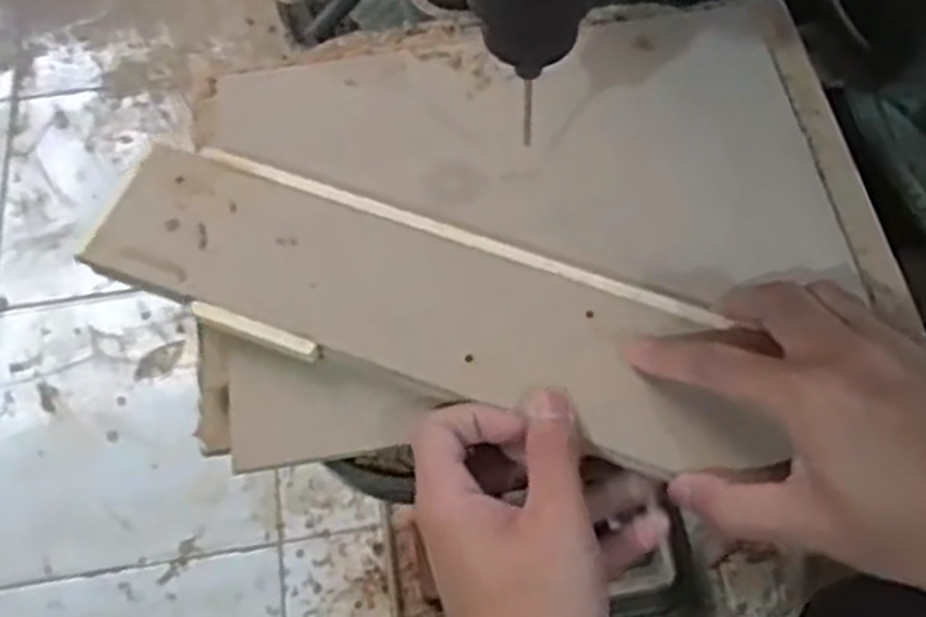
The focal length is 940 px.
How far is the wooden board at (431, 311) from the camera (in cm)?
40.1
